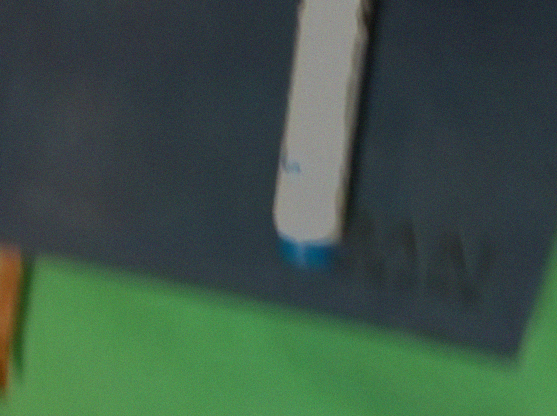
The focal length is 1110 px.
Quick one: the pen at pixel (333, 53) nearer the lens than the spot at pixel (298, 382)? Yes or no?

Yes.

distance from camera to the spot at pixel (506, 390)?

About 312 mm.

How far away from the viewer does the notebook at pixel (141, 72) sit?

About 286 mm.

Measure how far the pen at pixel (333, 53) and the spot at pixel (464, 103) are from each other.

About 40 mm.

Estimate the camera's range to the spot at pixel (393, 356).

About 312 mm.

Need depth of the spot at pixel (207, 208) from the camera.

About 296 mm.

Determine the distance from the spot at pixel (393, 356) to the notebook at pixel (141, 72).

About 105 mm.

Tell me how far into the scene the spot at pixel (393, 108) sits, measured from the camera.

About 283 mm.

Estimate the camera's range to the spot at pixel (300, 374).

About 315 mm.

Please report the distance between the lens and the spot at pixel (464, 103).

About 283 mm.

